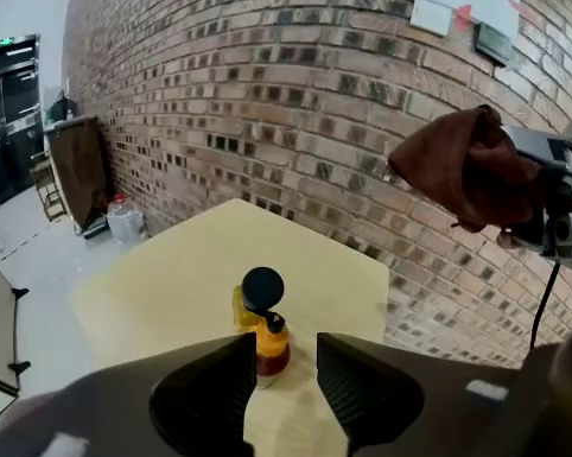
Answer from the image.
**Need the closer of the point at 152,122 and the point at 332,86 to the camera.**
The closer one is the point at 332,86.

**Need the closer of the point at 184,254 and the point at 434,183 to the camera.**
The closer one is the point at 434,183.

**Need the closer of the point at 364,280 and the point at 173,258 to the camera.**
The closer one is the point at 173,258.

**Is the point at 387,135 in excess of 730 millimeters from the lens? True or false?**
false

